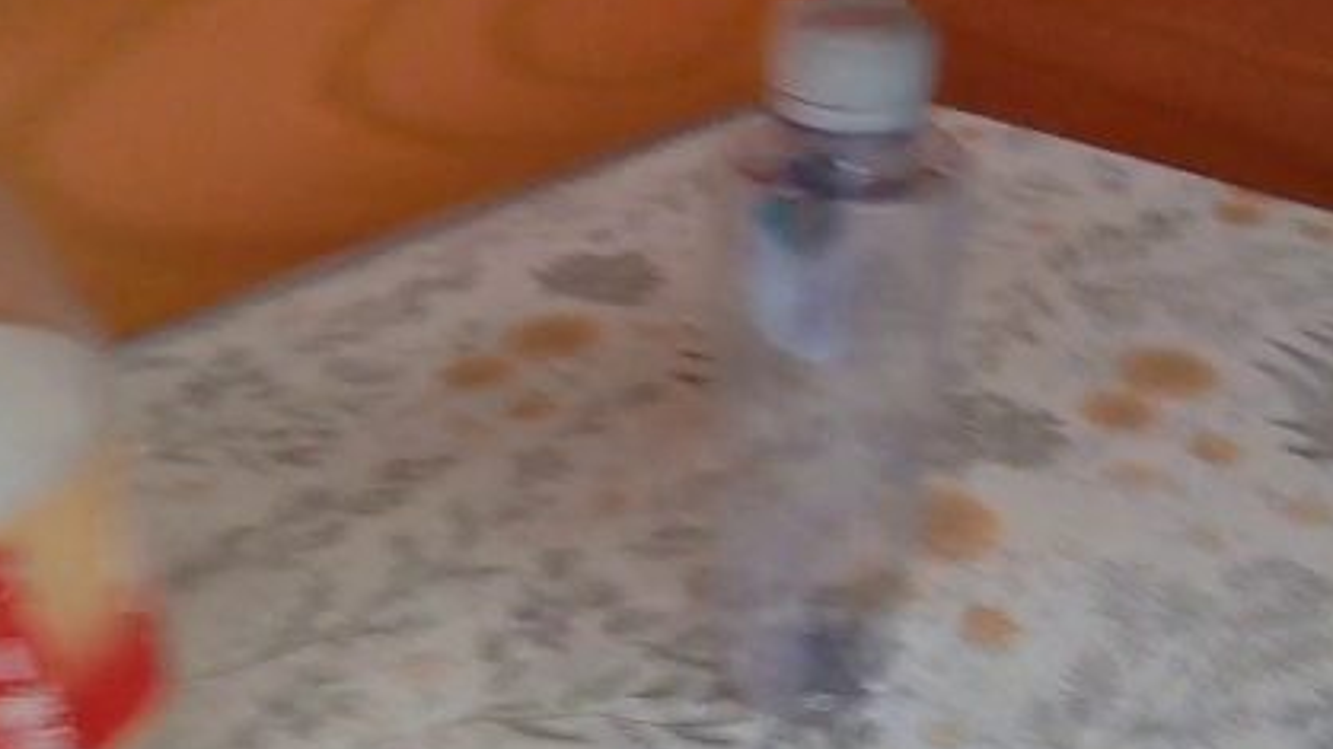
width of the white cap?
Answer:
Approximately 3.5 cm.
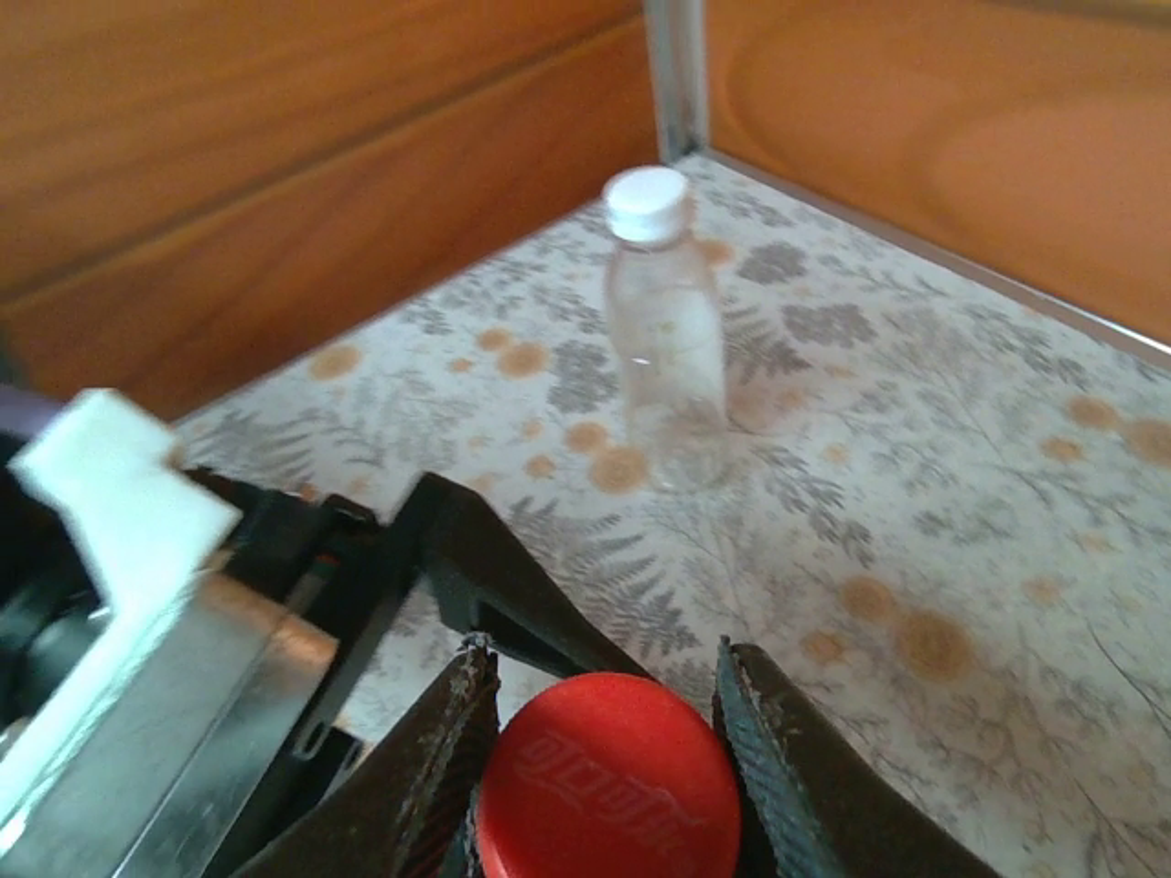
width of the labelled bottle?
Answer:
Approximately 5.9 cm.
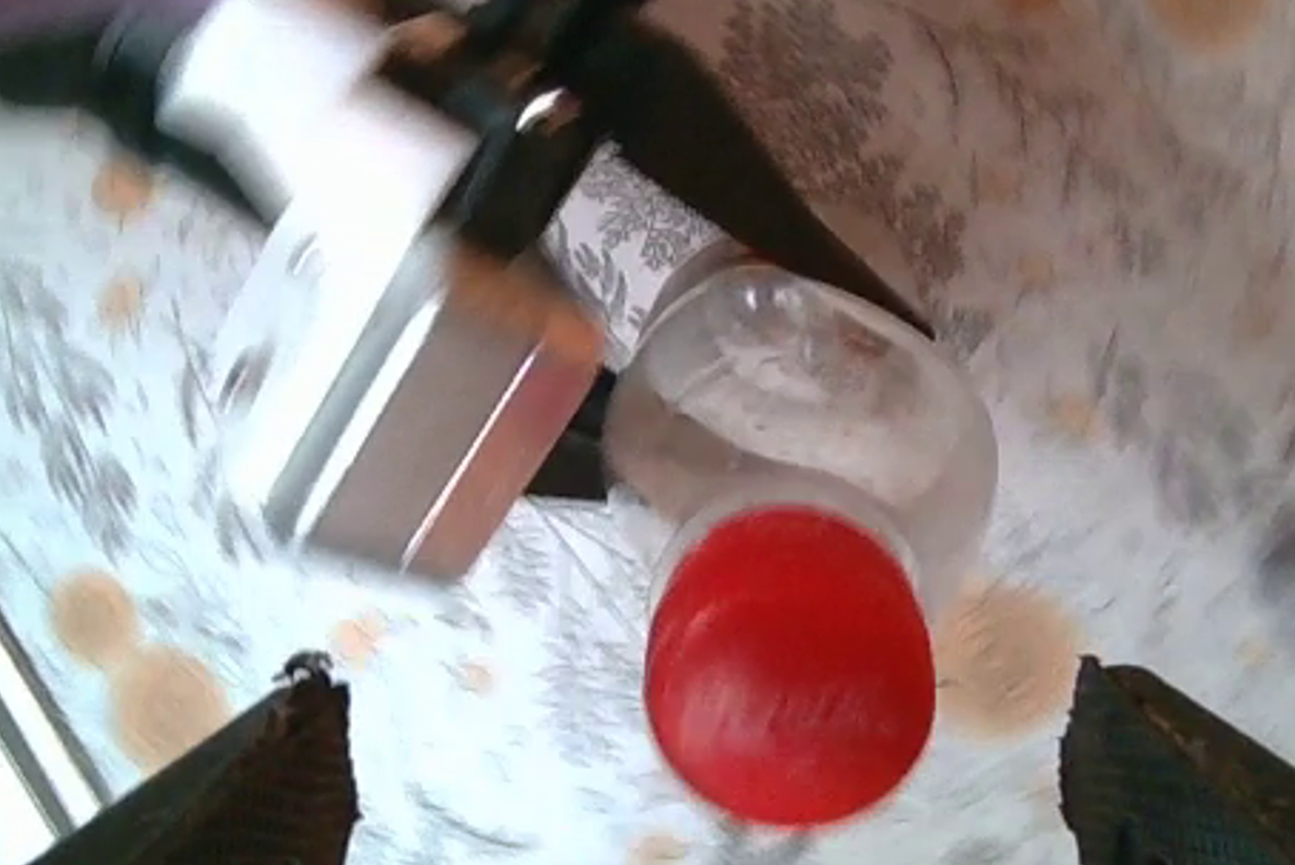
width of the red cap?
Answer:
Approximately 2.7 cm.
